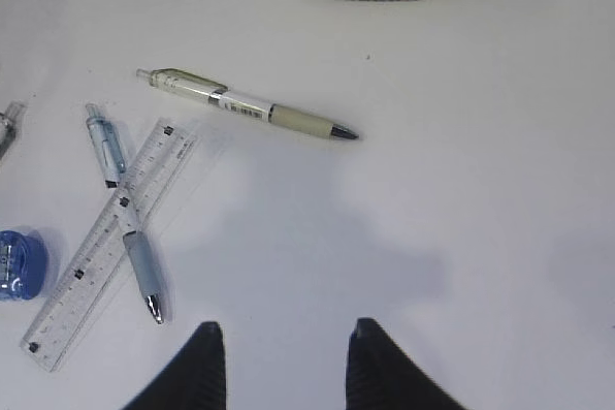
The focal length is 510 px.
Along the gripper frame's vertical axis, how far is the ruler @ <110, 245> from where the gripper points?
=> 6.2 cm down
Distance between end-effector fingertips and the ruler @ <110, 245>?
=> approximately 21.0 cm
